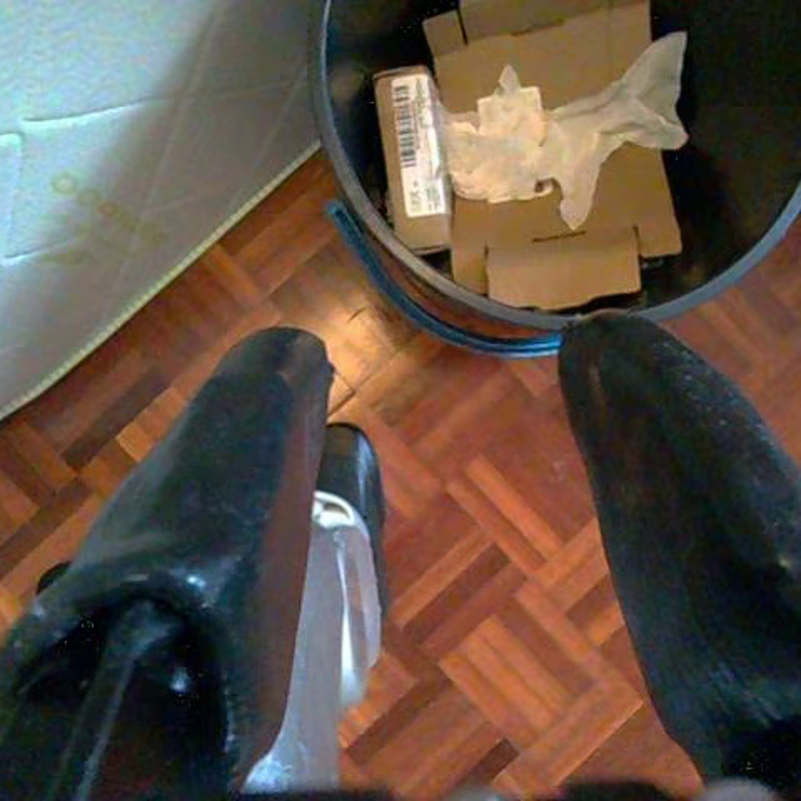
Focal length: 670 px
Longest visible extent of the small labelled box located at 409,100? About 0.132 meters.
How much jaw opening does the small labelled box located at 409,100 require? About 0.040 meters.
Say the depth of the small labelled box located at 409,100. About 0.482 meters.
